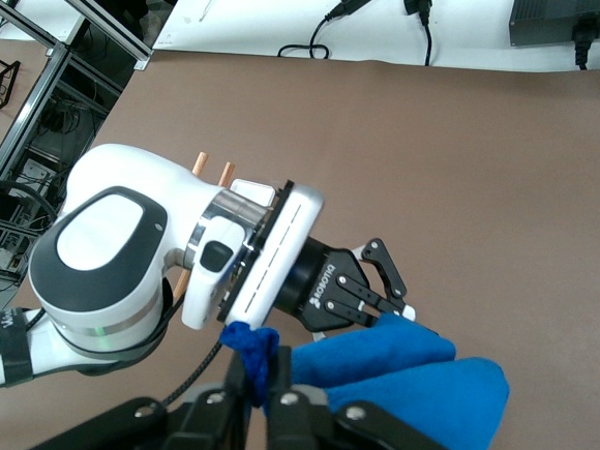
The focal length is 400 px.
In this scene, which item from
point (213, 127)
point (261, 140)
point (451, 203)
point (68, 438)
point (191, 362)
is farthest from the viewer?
point (213, 127)

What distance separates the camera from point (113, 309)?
29.4 cm

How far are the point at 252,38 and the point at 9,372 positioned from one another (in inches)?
33.33

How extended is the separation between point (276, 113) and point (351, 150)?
0.695ft

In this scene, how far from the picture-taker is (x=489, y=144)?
0.592 meters

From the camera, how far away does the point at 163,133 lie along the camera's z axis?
101.1 centimetres

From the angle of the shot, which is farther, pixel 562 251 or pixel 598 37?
pixel 598 37

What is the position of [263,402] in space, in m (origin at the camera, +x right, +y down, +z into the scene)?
(-0.013, 0.062, 0.138)

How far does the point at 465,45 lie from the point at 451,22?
6.0cm

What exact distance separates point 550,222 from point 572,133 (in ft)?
0.425

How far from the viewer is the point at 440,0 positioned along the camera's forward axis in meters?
0.723

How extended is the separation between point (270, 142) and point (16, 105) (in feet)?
4.550

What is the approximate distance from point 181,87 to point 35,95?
0.910m

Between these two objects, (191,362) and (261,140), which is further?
(261,140)

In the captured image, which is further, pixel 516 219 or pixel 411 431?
pixel 516 219

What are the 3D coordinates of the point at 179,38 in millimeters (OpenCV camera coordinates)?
(-344, -532, 1127)

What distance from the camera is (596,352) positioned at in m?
0.453

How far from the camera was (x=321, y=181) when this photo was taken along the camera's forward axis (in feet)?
2.365

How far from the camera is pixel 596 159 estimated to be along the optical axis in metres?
0.517

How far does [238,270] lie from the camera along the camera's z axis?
0.327 metres

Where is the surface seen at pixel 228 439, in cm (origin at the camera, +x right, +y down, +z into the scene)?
(-2.0, 5.9, 11.0)

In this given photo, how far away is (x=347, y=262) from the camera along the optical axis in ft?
1.183

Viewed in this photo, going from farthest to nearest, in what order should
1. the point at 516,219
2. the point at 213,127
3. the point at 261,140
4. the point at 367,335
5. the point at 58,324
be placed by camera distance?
the point at 213,127 > the point at 261,140 > the point at 516,219 > the point at 58,324 > the point at 367,335
